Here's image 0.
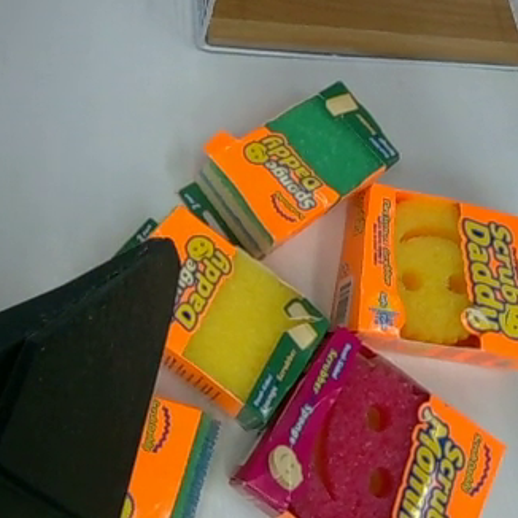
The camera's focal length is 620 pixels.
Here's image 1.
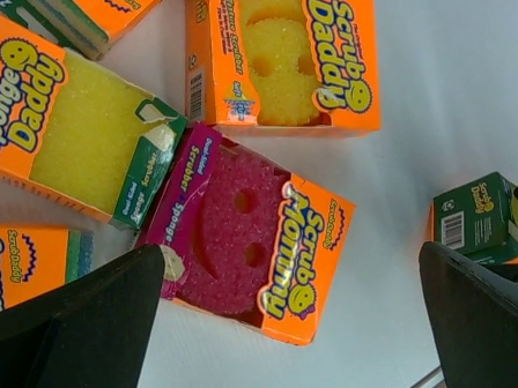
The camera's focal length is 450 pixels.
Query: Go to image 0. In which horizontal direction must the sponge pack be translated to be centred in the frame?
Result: left
